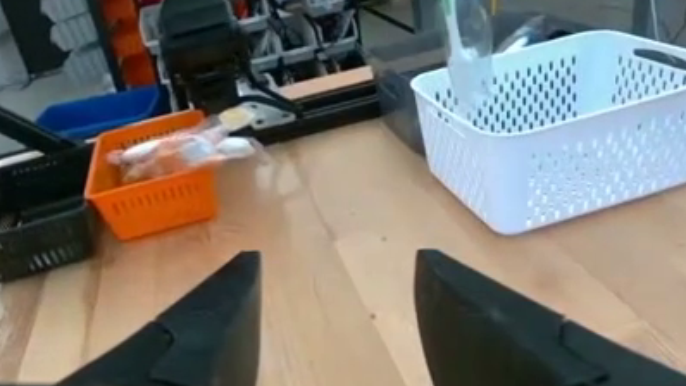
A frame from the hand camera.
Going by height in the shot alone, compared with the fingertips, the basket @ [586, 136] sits higher.
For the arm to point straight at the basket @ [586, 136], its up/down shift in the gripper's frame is 5 centimetres down.
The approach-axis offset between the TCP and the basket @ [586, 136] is 25 centimetres.
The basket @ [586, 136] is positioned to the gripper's right.
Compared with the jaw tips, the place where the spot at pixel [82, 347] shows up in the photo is lower.
